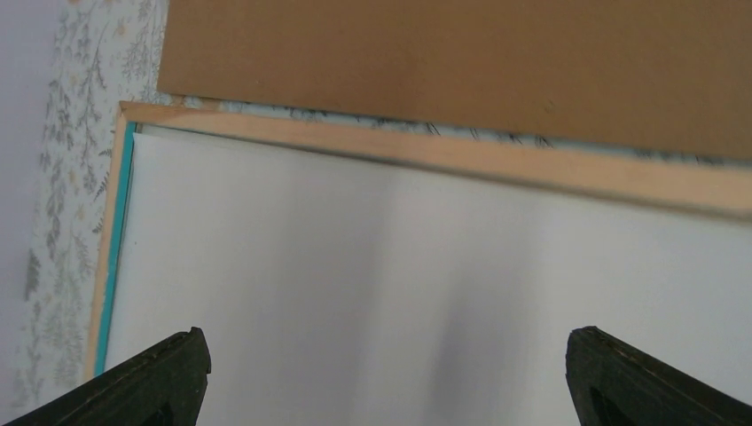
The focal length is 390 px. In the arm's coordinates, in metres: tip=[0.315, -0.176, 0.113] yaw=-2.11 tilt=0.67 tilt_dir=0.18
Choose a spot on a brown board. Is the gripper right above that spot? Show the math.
Brown board: pixel (614, 71)
Spot straight below the gripper: (484, 291)
Error right in the picture: about 0.058 m
Error up in the picture: about 0.095 m
Picture right, in the arm's axes = (cos(yaw), sin(yaw)) = (cos(-2.11), sin(-2.11)) = (-0.513, -0.858)
Picture up, in the arm's axes = (-sin(yaw), cos(yaw)) = (0.858, -0.513)
Move = error right * picture right + error up * picture up = 0.058 * (-0.513, -0.858) + 0.095 * (0.858, -0.513) = (0.052, -0.098) m
Target = tip + move = (0.315, -0.176) + (0.052, -0.098) = (0.367, -0.274) m
Distance to move = sqrt(0.052^2 + (-0.098)^2) = 0.111 m
Lined up (within 0.02 m)? 0.111 >= 0.02, so no
